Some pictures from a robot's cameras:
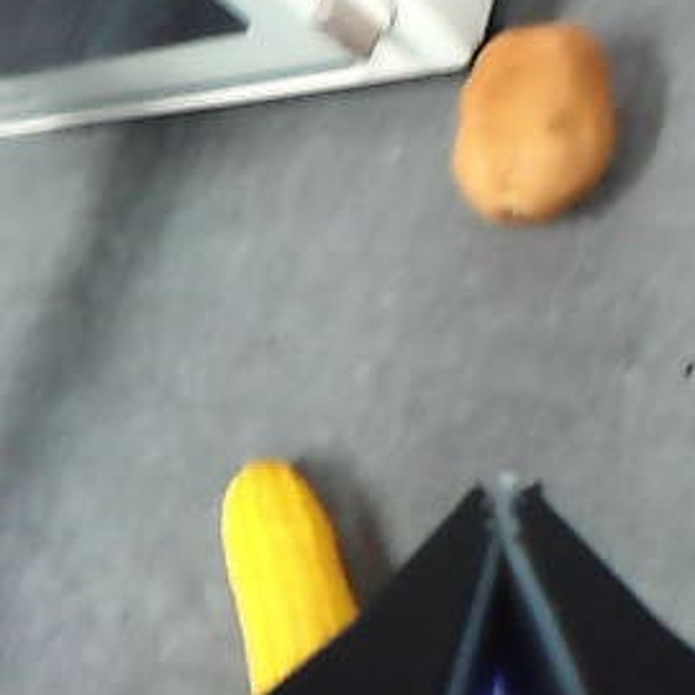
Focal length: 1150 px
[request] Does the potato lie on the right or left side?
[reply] right
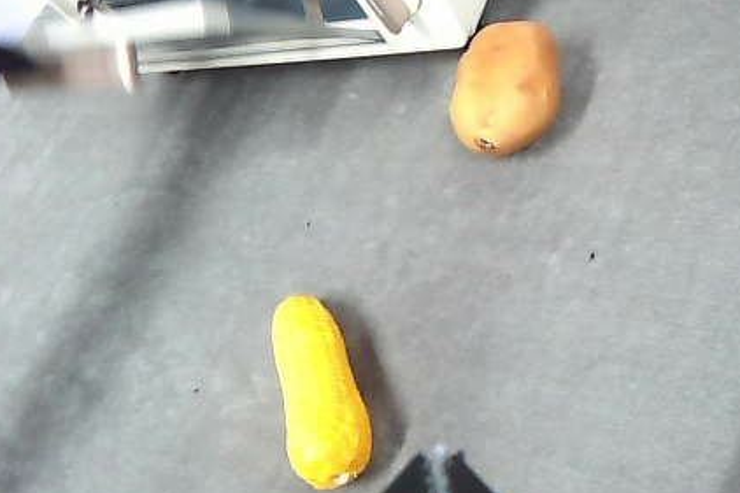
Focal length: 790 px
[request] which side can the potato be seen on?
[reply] right
